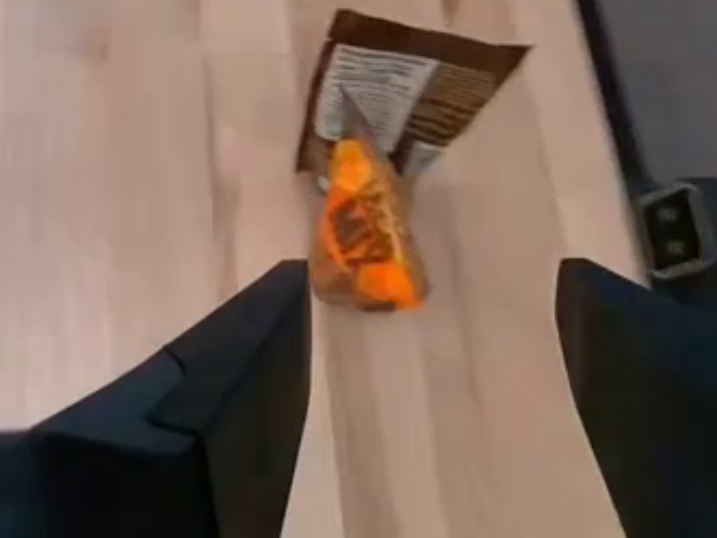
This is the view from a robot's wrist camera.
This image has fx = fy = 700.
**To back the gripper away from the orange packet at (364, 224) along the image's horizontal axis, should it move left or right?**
right

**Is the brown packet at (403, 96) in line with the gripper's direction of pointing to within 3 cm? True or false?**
True

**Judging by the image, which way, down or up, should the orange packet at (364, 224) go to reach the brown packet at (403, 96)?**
up

